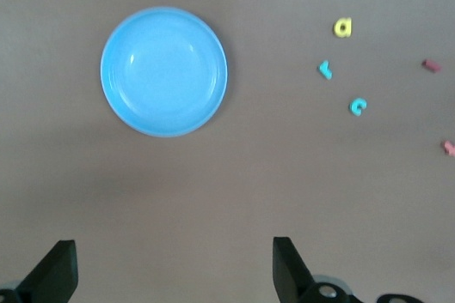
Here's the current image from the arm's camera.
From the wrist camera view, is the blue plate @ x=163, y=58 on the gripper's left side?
Yes.
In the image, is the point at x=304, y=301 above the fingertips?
No.
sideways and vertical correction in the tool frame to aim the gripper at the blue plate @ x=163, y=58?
Shift 4.5cm left and 12.8cm up.
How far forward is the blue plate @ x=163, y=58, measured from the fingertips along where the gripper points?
That'd be 38.2cm.
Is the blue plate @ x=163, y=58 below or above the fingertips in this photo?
The blue plate @ x=163, y=58 appears above the fingertips in the photo.
